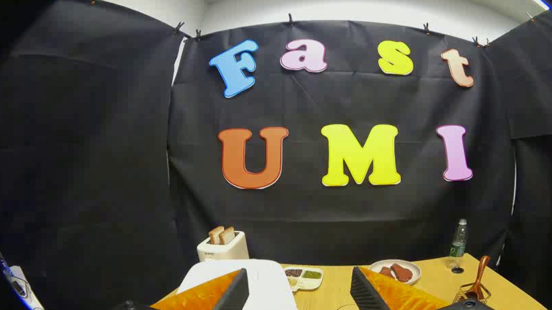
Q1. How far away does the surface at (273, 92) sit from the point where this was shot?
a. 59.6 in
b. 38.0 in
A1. b. 38.0 in

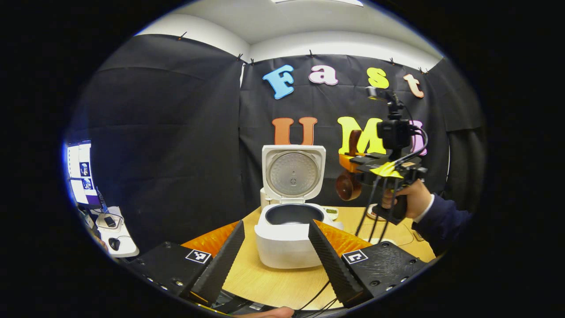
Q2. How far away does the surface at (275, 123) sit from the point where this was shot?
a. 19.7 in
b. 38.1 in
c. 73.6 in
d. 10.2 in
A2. b. 38.1 in

